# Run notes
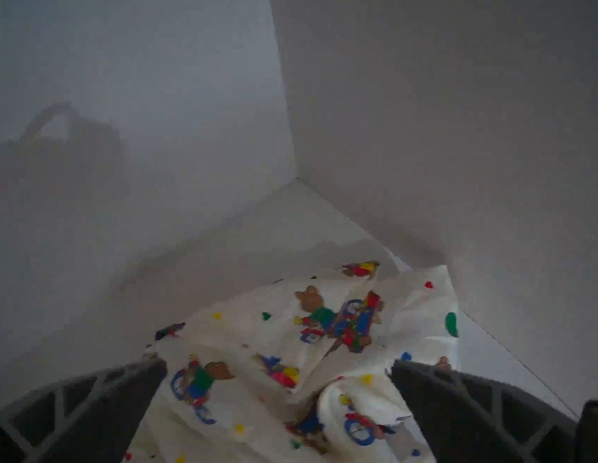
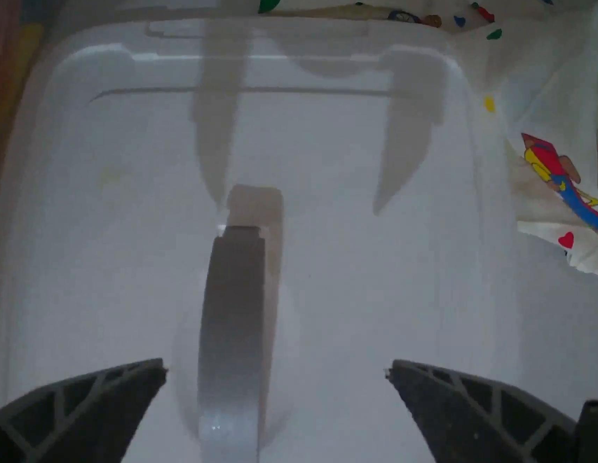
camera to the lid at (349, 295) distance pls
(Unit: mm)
around 177 mm
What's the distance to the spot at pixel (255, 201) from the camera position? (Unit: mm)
around 187 mm
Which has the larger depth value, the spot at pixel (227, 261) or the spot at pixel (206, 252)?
the spot at pixel (206, 252)
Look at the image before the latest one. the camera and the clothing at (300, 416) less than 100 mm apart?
no
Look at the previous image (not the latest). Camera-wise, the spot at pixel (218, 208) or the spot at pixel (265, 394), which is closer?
the spot at pixel (265, 394)
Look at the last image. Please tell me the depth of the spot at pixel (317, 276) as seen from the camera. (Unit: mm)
around 178 mm
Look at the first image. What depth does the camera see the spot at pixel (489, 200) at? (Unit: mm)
around 274 mm
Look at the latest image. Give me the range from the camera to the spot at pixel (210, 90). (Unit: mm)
around 203 mm
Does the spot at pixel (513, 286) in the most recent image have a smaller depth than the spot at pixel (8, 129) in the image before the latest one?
yes
